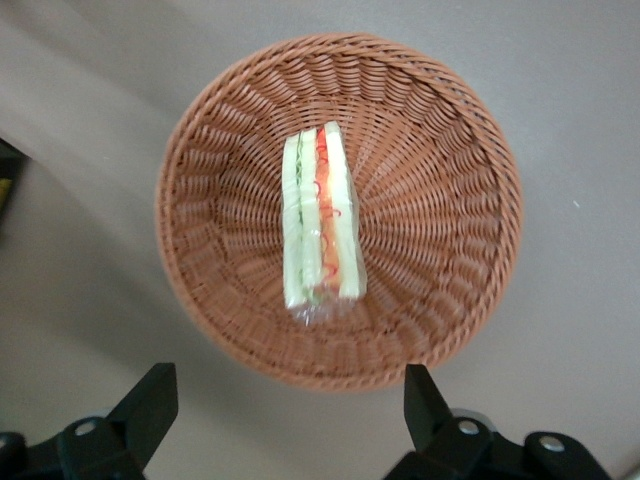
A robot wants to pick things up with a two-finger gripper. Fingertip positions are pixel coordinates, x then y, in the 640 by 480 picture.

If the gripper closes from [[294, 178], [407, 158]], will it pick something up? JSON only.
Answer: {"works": false, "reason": "finger_hits_object"}

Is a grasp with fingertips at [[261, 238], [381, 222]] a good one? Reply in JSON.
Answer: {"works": true}

